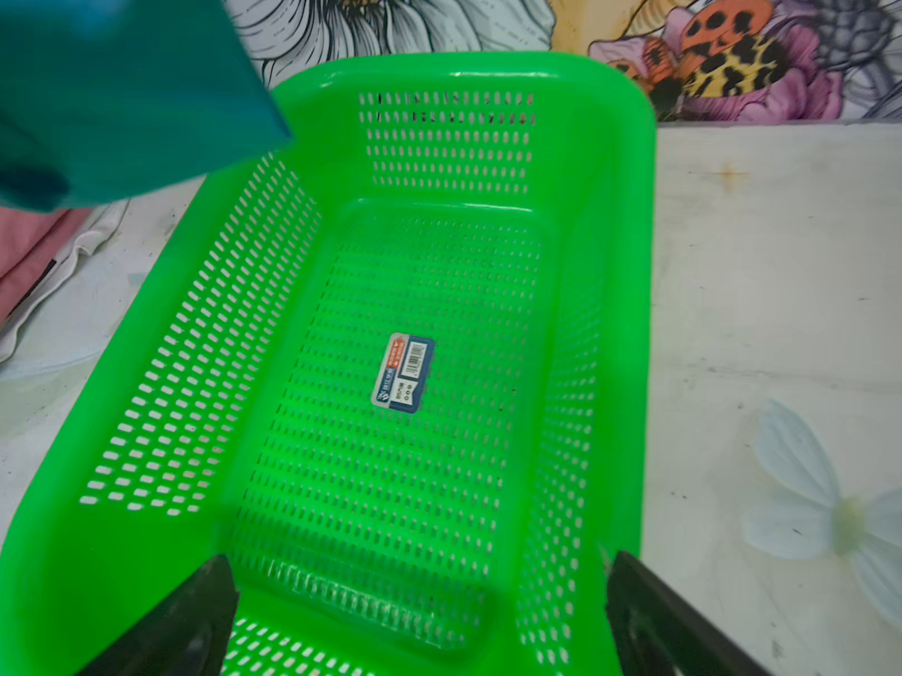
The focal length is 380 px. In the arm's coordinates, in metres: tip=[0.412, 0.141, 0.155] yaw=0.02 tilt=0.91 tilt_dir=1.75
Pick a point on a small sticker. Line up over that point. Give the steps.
Small sticker: pixel (404, 372)
Where the gripper would land: (465, 555)
Error right in the image ≈ -0.039 m
Error up in the image ≈ 0.113 m
Image right, in the arm's axes = (cos(yaw), sin(yaw)) = (cos(0.02), sin(0.02)) = (1.000, 0.020)
Image up, in the arm's axes = (-sin(yaw), cos(yaw)) = (-0.020, 1.000)
Move = error right * image right + error up * image up = -0.039 * (1.000, 0.020) + 0.113 * (-0.020, 1.000) = (-0.041, 0.112) m
New position = tip + move = (0.412, 0.141) + (-0.041, 0.112) = (0.371, 0.253) m
Length of the move = sqrt((-0.041)^2 + 0.112^2) = 0.119 m
Already lined up (within 0.02 m)? 0.119 >= 0.02, so no
